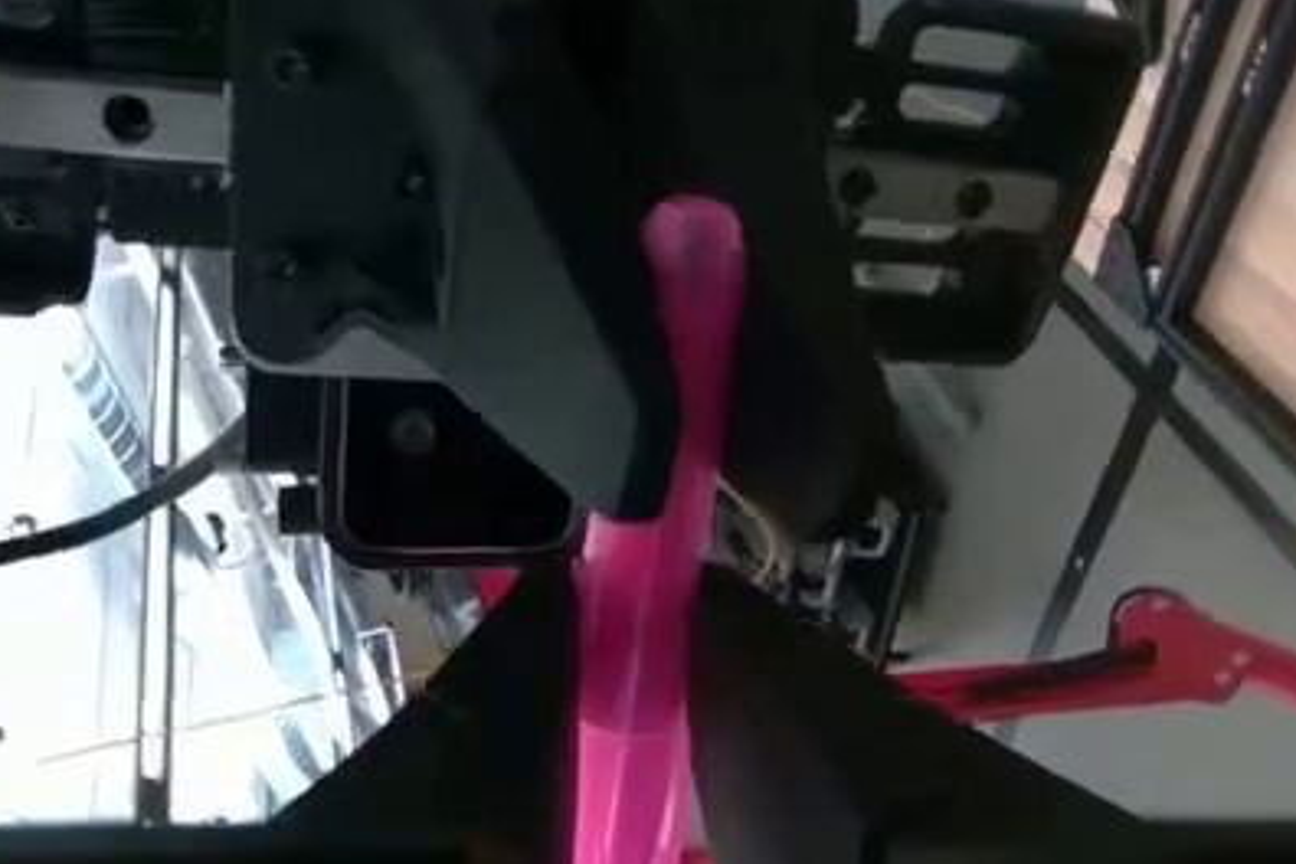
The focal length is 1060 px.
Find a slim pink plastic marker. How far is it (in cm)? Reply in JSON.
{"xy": [639, 571], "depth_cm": 9.3}
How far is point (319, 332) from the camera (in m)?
0.137
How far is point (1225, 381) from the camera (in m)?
0.702
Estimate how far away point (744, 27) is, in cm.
11.6
